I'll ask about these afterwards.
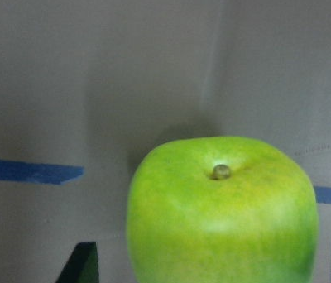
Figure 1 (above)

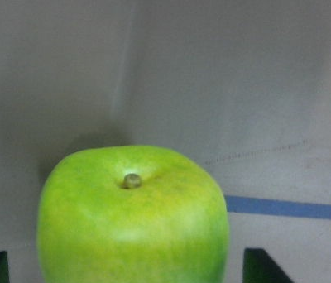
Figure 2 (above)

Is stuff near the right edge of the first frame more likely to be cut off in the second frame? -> no
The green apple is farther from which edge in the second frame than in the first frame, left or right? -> right
